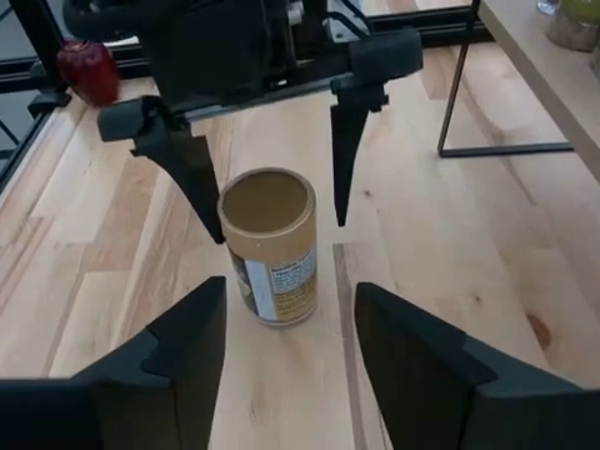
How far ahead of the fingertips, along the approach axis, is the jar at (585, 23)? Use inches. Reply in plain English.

Approx. 6.3 inches.

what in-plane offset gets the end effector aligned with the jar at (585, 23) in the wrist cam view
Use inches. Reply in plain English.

Approximately 7.0 inches right and 3.3 inches up.

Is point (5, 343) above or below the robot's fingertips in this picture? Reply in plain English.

In the picture, point (5, 343) is below the robot's fingertips.

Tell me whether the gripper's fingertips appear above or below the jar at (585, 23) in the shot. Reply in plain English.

In the shot, the gripper's fingertips are below the jar at (585, 23).

